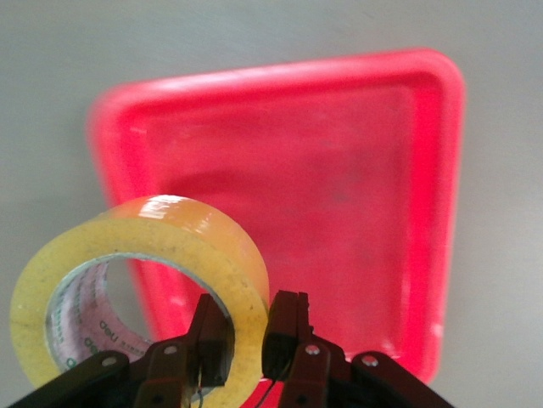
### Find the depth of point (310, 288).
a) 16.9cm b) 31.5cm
b

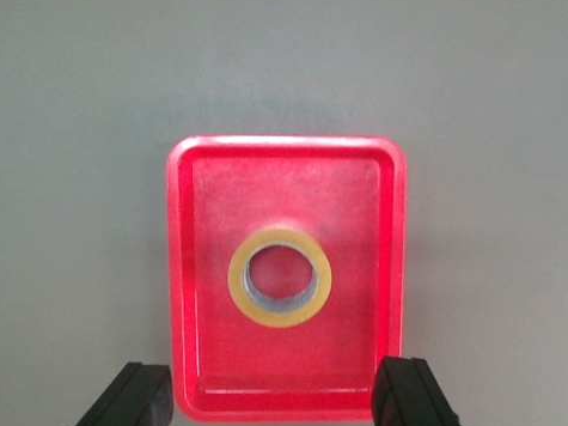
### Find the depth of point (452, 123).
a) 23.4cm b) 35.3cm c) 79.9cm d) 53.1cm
d

